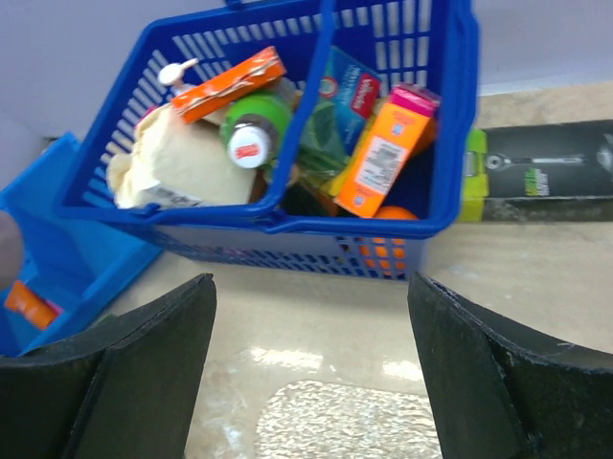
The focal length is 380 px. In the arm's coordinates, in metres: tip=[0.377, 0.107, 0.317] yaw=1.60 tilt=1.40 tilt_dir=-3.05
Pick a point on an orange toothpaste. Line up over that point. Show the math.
Orange toothpaste: at (407, 112)
Where the gripper would land: (399, 383)
Offset right in the picture ≈ 0.050 m
Offset up in the picture ≈ 0.207 m
Picture right, in the arm's axes = (cos(yaw), sin(yaw)) = (cos(1.60), sin(1.60)) = (-0.029, 1.000)
Picture up, in the arm's axes = (-sin(yaw), cos(yaw)) = (-1.000, -0.029)
Move = offset right × picture right + offset up × picture up = 0.050 × (-0.029, 1.000) + 0.207 × (-1.000, -0.029) = (-0.208, 0.044) m
New position = tip + move = (0.377, 0.107) + (-0.208, 0.044) = (0.169, 0.151) m
Length of the move = √((-0.208)² + 0.044²) = 0.213 m
Already lined up (within 0.02 m)? 0.213 ≥ 0.02, so no
